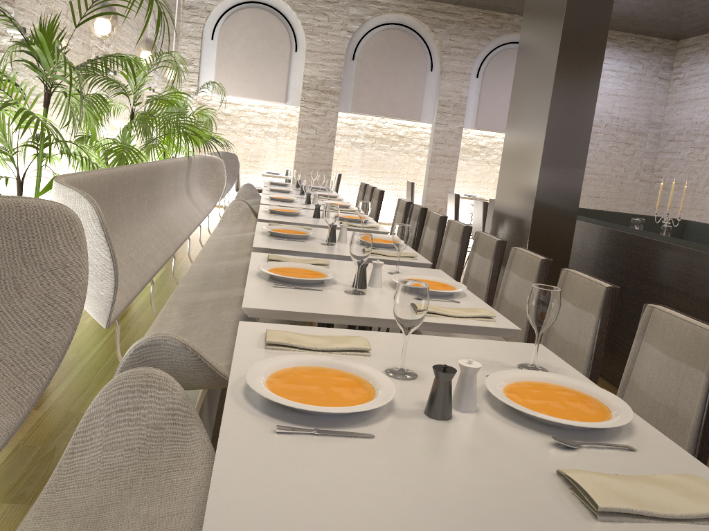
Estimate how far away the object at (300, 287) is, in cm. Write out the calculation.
Opposite edges: (273, 285), (322, 289)
Actual size ≈ 18.4 cm
Size in the image = √((322 - 273)² + (289 - 285)²) = 49 px
Focal length ≈ 610 px
Depth = focal length · actual size / size in the image = 610 · 18.4 / 49 = 229.1 cm
